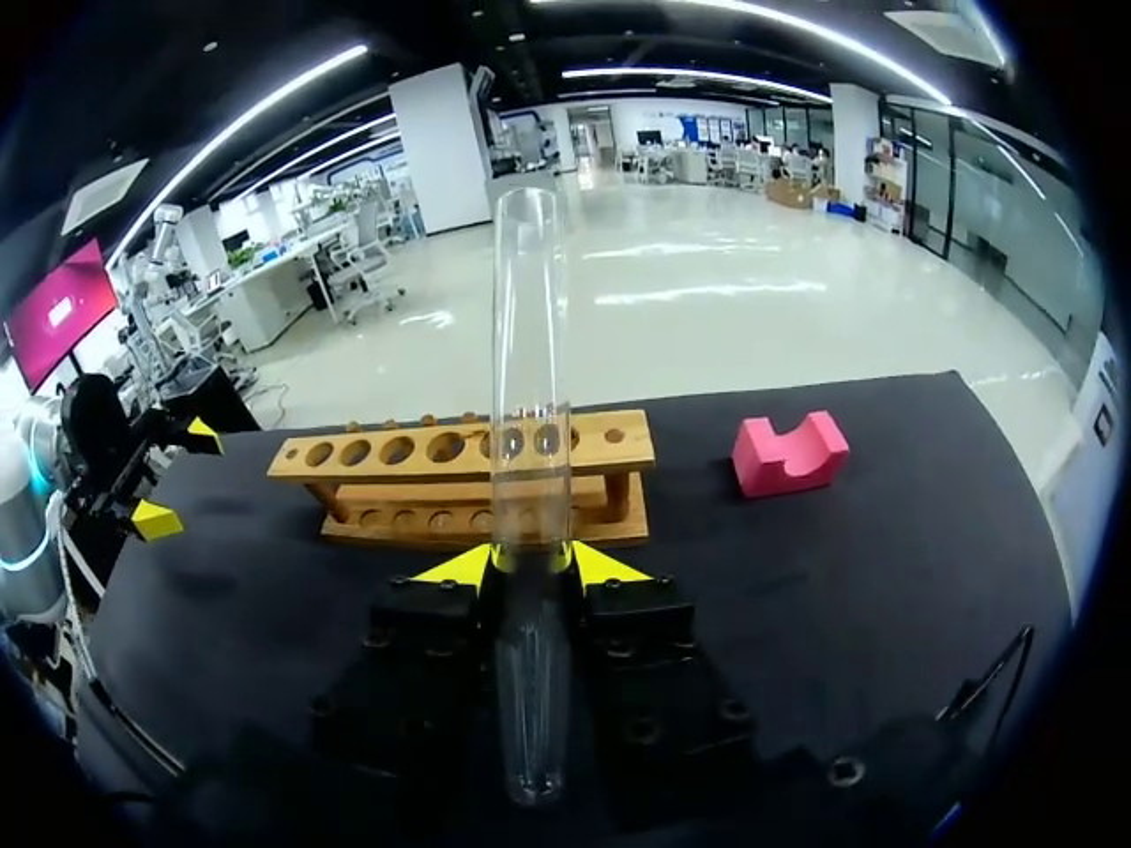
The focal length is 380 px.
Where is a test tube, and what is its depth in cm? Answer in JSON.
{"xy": [527, 442], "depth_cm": 9.2}
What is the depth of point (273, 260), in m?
2.782
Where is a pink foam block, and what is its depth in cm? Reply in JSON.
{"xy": [774, 463], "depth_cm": 20.4}
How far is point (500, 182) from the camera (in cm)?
317.7
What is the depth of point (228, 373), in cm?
239.8
